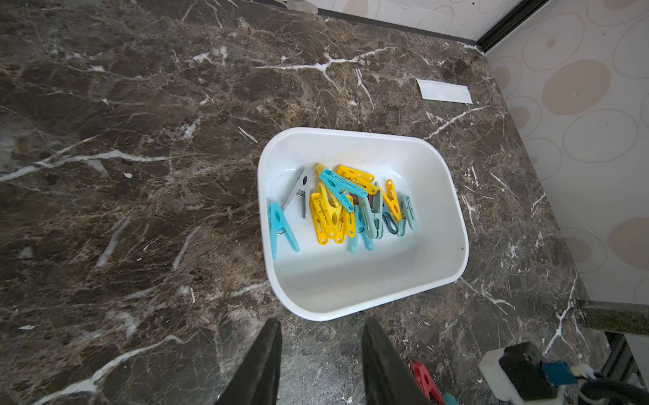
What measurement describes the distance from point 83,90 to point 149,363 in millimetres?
234

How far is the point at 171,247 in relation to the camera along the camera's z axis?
0.679 ft

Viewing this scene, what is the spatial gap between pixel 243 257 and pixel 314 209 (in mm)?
90

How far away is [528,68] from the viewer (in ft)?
1.845

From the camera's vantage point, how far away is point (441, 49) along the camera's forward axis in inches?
19.36

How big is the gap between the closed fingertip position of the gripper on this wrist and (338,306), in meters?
0.110

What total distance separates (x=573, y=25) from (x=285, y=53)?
647 mm

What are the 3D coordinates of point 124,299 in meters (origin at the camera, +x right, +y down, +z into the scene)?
(-0.161, 0.075, 0.185)

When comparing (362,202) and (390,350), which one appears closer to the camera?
(390,350)

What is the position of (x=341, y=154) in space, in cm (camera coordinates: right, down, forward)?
(2.4, -5.4, 27.4)

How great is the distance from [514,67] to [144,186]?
826 mm

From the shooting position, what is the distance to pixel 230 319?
0.695 feet

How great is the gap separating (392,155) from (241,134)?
7.53 inches

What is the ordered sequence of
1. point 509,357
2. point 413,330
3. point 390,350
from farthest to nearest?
1. point 413,330
2. point 509,357
3. point 390,350

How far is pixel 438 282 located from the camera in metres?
0.238

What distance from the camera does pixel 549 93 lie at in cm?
54.1

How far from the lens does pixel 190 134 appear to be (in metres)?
0.238

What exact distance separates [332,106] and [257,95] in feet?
0.343

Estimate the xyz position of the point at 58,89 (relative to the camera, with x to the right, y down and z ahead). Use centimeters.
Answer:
(-23.4, -9.5, 20.1)

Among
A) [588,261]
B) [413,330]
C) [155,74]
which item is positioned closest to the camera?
[155,74]

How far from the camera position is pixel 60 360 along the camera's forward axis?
16.3cm

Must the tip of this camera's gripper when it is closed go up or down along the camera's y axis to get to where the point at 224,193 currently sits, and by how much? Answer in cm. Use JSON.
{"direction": "up", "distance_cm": 5.9}

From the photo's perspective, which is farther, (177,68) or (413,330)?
(413,330)

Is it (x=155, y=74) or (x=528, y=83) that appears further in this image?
(x=528, y=83)

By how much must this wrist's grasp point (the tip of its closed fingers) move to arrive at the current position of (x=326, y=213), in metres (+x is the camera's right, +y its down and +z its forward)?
(0.006, -0.039, 0.160)

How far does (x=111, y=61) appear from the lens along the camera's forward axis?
0.224m

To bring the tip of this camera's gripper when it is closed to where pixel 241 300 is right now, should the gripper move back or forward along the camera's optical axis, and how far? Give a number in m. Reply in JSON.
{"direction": "forward", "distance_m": 0.124}
